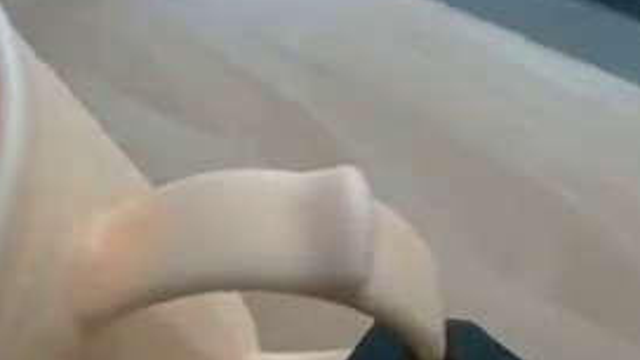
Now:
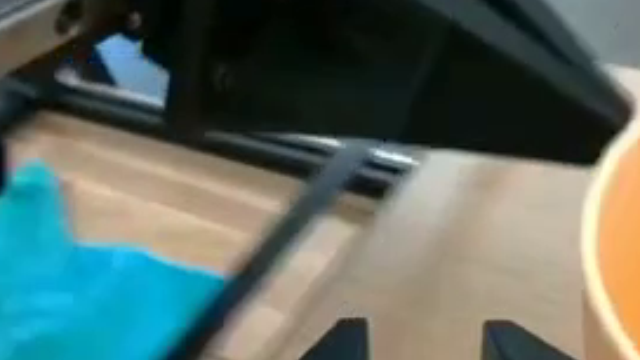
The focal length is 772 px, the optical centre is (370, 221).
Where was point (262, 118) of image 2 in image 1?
moved
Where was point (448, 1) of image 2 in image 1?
out of view
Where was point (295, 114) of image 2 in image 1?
moved
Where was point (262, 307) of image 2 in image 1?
out of view
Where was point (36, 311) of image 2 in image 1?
out of view
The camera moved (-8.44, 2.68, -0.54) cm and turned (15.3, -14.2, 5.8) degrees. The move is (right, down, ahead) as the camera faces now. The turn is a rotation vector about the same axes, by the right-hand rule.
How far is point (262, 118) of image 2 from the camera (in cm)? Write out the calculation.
Match in image 1: it moved, so can't triangulate
Depth ≈ 14.5 cm
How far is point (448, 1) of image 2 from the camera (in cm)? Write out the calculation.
Match in image 1: out of view, so can't triangulate
Depth ≈ 12.8 cm
